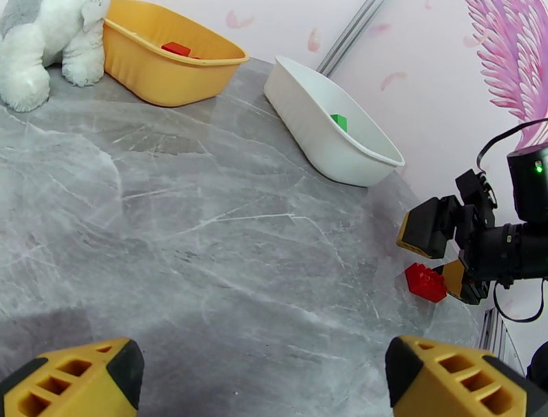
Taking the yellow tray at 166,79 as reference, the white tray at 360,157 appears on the right side in the photo.
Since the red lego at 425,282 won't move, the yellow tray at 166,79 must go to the right in the image to meet it.
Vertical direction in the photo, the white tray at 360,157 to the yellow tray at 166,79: up.
